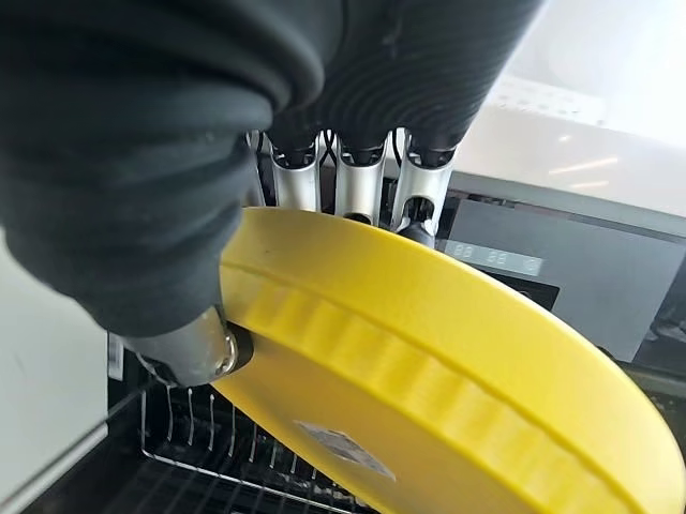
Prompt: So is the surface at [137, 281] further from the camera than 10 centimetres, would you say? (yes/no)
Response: No.

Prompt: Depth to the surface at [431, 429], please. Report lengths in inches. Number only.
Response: 3.2

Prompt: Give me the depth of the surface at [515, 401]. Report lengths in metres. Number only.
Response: 0.077

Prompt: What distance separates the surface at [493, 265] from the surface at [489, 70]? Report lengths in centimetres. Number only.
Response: 20.9

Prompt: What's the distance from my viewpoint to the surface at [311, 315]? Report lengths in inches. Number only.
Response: 3.5

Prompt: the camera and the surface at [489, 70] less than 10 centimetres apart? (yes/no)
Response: Yes.

